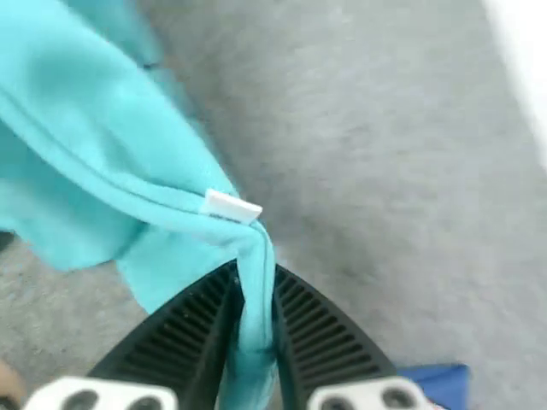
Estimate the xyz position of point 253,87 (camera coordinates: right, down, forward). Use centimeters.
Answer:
(-2.3, -9.4, 30.8)

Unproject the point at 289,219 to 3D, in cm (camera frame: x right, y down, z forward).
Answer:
(0.6, 1.2, 32.5)

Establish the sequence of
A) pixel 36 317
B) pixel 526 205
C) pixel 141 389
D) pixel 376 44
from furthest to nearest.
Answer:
pixel 526 205 > pixel 376 44 > pixel 36 317 > pixel 141 389

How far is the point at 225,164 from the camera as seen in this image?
30.3cm

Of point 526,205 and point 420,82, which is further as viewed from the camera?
point 526,205

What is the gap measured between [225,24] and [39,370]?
0.927ft

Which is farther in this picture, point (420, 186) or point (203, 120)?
point (420, 186)

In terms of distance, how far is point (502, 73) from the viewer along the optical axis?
1.306 feet

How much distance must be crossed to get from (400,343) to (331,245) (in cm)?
12.4

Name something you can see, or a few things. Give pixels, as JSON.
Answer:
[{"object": "white label", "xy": [232, 207]}, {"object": "cloth", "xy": [129, 171]}]

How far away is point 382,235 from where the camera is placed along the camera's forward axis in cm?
35.9

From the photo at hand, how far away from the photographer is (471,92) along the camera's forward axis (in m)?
0.385

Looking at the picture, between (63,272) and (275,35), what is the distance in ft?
0.781

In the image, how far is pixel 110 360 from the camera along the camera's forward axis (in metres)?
0.082

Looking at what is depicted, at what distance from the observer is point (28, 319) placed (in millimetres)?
262

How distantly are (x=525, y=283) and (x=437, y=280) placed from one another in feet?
0.408

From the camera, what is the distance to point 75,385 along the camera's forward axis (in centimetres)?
7.2

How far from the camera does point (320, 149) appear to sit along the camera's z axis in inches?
13.07
